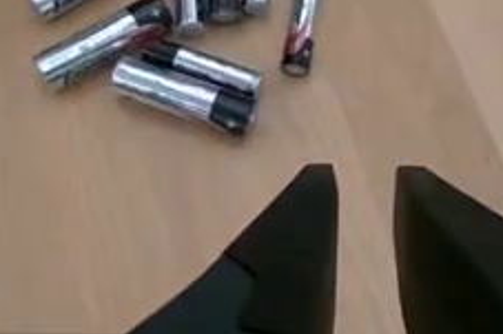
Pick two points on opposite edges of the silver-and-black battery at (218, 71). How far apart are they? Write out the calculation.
Actual span ~ 4.3 cm
Opposite edges: (146, 48), (260, 85)
Span in pixels = sqrt((260 - 146)**2 + (85 - 48)**2) = 120 px
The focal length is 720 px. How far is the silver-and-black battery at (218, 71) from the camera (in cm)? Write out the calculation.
Depth = focal length * actual span / span in pixels = 720 * 4.3 / 120 = 25.8 cm
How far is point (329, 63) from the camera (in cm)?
26.4
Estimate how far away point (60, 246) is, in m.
0.23
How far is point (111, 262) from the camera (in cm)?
22.7
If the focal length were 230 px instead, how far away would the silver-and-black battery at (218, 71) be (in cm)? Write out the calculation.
Depth = focal length * actual span / span in pixels = 230 * 4.3 / 120 = 8.2 cm
